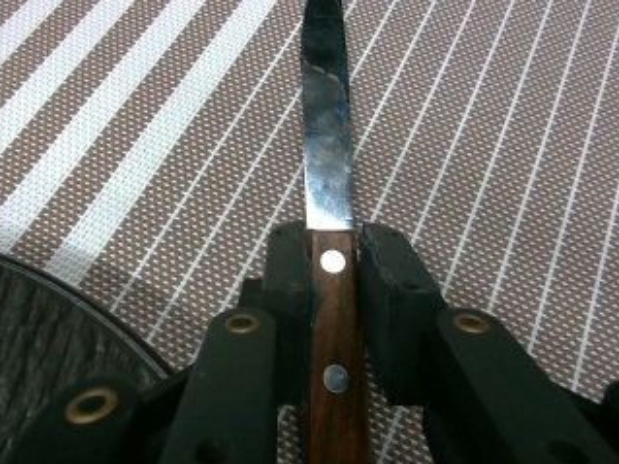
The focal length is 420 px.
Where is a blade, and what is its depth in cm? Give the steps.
Position in the image: (325, 86)
Edges: (302, 116), (347, 115)
Size in the image = sqrt((347 - 302)^2 + (116 - 115)^2) = 45 px
Real size ≈ 1.1 cm
Depth = focal length * real size / size in the image = 420 * 1.1 / 45 = 10.3 cm
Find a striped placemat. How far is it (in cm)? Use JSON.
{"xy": [94, 119], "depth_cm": 13.1}
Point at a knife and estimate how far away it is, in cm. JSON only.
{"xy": [336, 433], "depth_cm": 8.0}
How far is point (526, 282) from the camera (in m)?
0.12
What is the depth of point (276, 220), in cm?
11.2
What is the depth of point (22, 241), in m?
0.12
